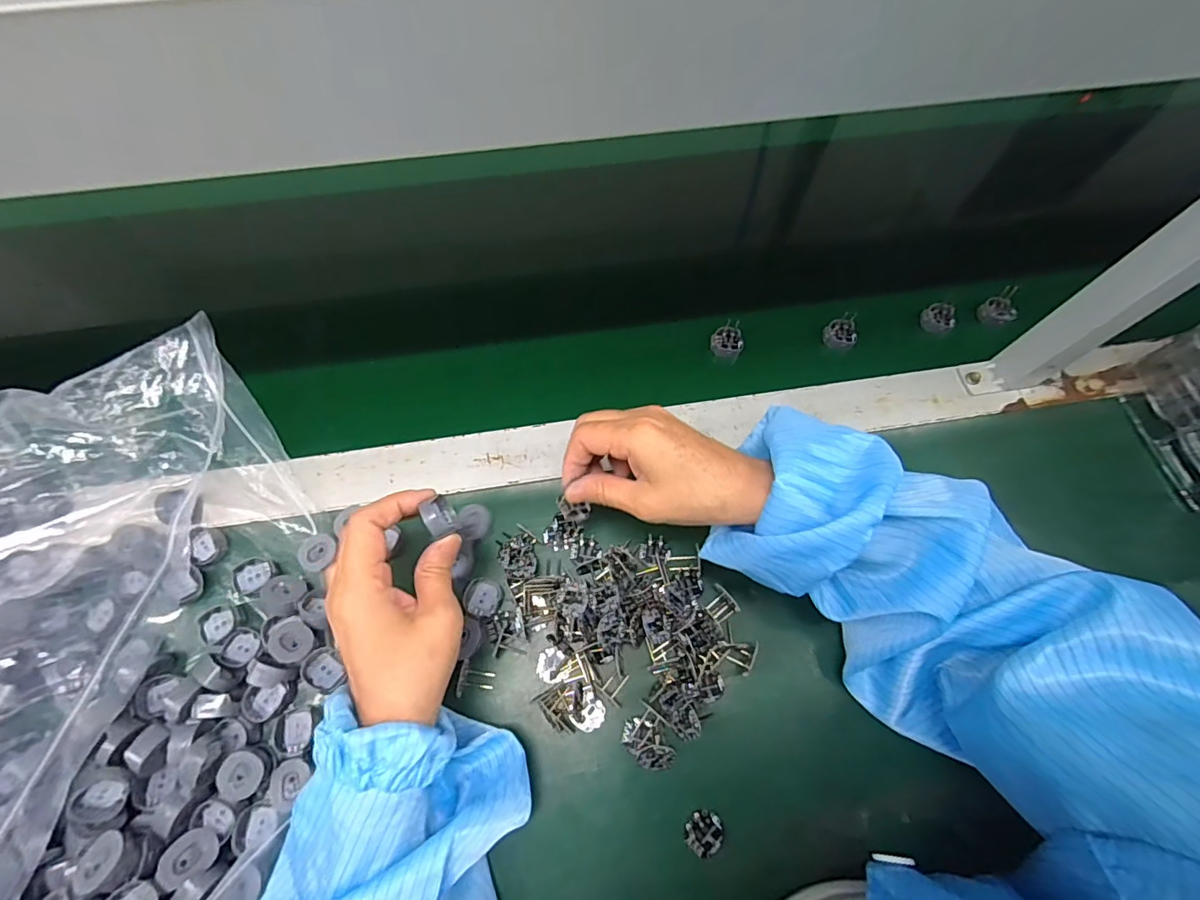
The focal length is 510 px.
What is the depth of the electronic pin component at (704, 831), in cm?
31.8
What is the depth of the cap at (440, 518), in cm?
31.1
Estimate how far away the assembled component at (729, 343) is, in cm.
46.5
